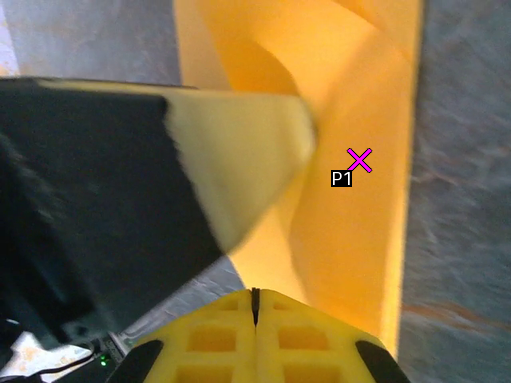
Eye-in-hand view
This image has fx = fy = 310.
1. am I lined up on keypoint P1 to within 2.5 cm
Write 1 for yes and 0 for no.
0
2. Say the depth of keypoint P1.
7.7 cm.
